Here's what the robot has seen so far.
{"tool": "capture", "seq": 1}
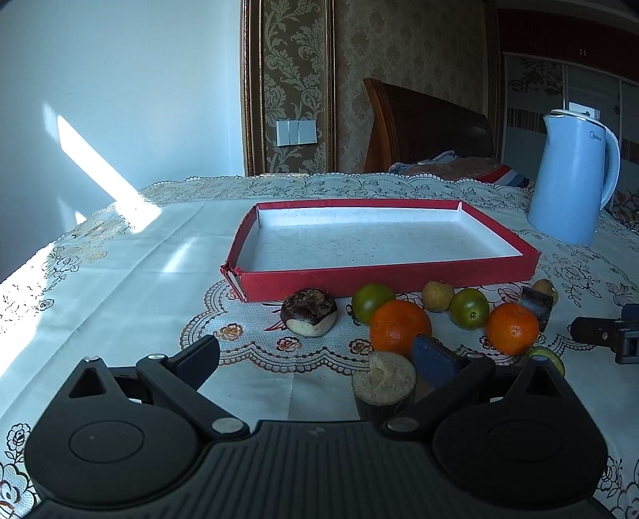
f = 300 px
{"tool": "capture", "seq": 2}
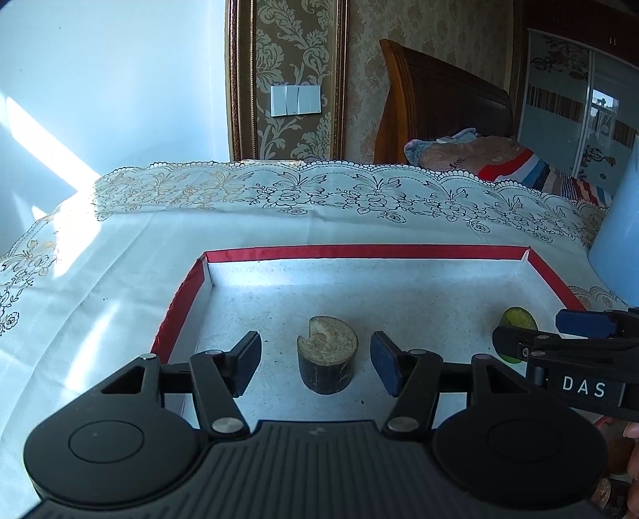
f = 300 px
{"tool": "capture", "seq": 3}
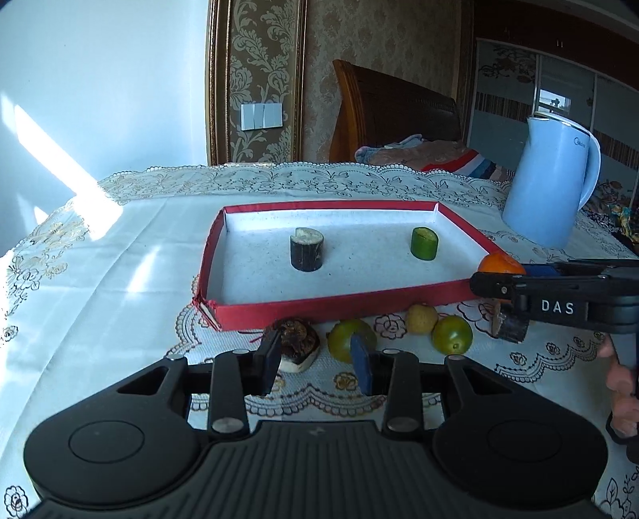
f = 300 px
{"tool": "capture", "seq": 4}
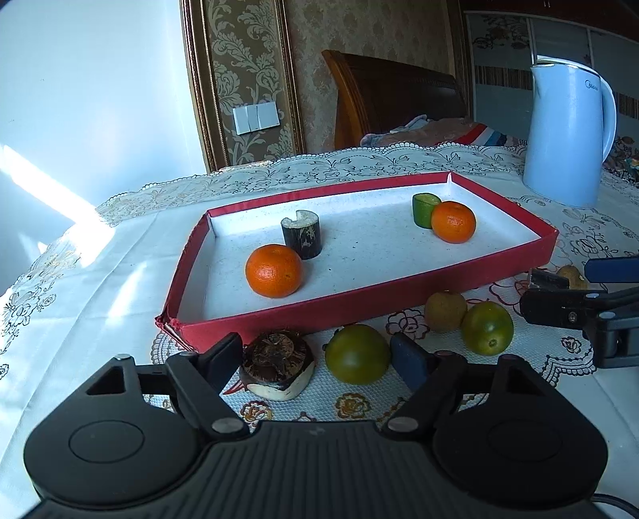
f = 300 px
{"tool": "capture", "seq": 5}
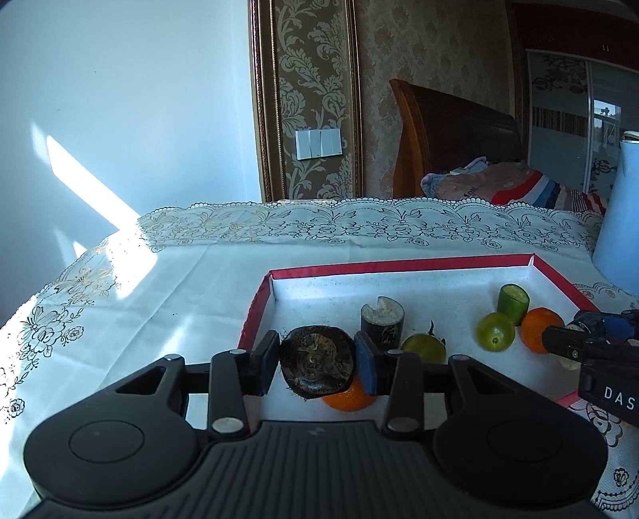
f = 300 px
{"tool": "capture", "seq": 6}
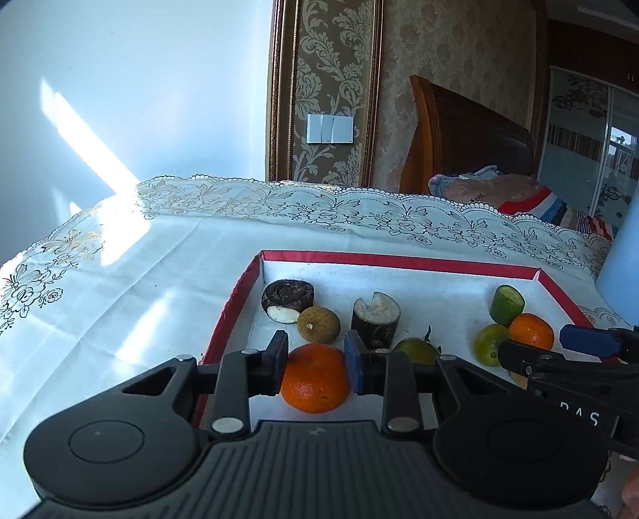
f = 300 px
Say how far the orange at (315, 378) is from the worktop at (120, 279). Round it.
9 inches
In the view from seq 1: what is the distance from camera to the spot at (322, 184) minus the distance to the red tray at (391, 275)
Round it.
15 inches
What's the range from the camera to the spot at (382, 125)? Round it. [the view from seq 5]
43 inches
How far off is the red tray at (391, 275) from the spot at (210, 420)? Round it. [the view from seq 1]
8 inches
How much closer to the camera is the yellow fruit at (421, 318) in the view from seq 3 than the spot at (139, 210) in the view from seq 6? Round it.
8 inches
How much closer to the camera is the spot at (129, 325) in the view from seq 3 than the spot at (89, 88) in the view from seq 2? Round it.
9 inches
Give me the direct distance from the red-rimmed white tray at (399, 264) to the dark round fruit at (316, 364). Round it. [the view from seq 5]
7 inches
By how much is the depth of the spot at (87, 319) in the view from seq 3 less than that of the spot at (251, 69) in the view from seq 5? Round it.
17 inches
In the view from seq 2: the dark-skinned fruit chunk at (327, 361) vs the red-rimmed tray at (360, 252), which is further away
the red-rimmed tray
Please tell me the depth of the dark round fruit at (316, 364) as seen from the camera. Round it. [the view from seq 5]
5 inches
